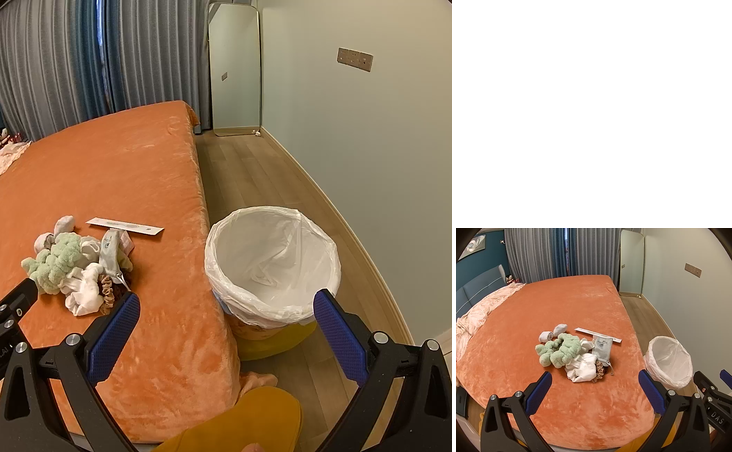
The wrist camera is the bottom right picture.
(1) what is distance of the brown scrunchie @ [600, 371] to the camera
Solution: Around 12.8 inches.
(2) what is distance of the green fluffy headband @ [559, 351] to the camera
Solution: Around 12.4 inches.
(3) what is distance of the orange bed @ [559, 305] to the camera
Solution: Around 27.7 inches.
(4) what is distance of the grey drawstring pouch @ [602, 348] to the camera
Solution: Around 13.5 inches.
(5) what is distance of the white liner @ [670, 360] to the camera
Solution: Around 18.3 inches.
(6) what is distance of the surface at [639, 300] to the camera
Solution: Around 72.6 inches.
